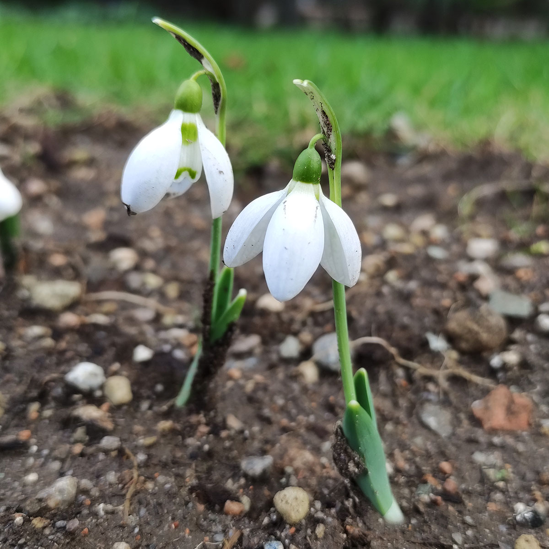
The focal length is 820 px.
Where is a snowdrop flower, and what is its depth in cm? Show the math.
Pixel: (296, 233)
Opposite edges: (224, 247), (352, 223)
Span in pixels = √((352 − 224)² + (247 − 223)²) = 130 px
Real span ≈ 2.4 cm
Depth = focal length × real span ÷ span in pixels = 820 × 2.4 ÷ 130 = 15.1 cm
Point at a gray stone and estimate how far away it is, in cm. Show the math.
Pixel: (510, 304)
Opposite edges: (489, 298), (533, 310)
Span in pixels = √((533 − 489)² + (310 − 298)²) = 46 px
Real span ≈ 1.3 cm
Depth = focal length × real span ÷ span in pixels = 820 × 1.3 ÷ 46 = 23.2 cm
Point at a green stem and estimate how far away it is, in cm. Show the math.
Pixel: (343, 341)
Opposite edges: (334, 280), (348, 403)
Span in pixels = √((348 − 334)² + (403 − 280)²) = 124 px
Real span ≈ 2.5 cm
Depth = focal length × real span ÷ span in pixels = 820 × 2.5 ÷ 124 = 16.5 cm
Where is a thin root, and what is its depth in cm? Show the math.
Pixel: (423, 368)
Opposite edges: (353, 340), (492, 386)
Span in pixels = √((492 − 353)² + (386 − 340)²) = 146 px
Real span ≈ 3.8 cm
Depth = focal length × real span ÷ span in pixels = 820 × 3.8 ÷ 146 = 21.3 cm
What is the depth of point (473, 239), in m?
0.26
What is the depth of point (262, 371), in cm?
21.6
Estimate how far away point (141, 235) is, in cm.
26.9
